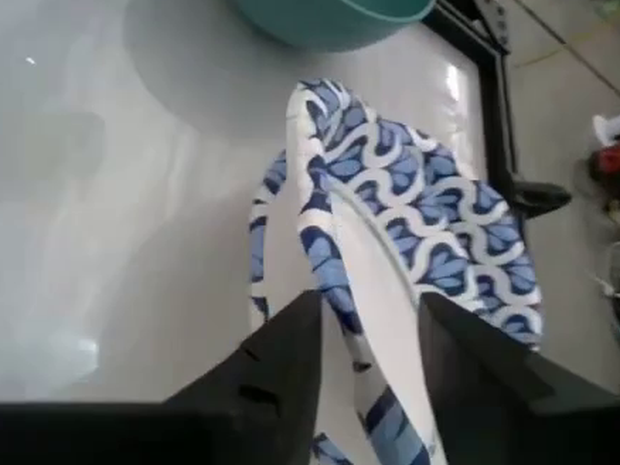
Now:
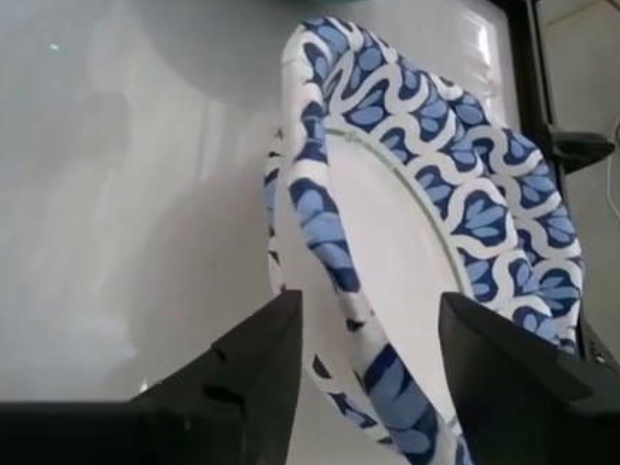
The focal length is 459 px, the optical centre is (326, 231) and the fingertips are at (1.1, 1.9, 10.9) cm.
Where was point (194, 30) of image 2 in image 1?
[180, 63]
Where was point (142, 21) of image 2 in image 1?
[127, 44]
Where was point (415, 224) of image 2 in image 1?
[384, 274]
